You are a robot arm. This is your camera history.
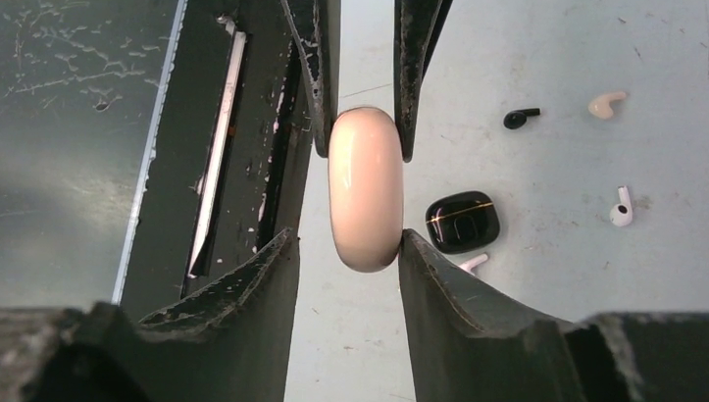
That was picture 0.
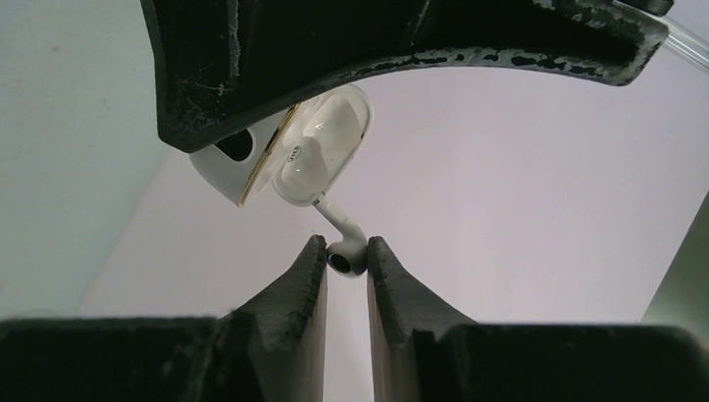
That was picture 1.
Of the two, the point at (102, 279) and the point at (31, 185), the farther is the point at (102, 279).
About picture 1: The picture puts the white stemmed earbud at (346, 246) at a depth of 141 mm.
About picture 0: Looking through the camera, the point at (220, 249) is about 369 mm away.
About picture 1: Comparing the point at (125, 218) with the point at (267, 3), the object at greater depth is the point at (125, 218).
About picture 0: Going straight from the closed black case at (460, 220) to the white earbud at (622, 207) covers 120 mm.
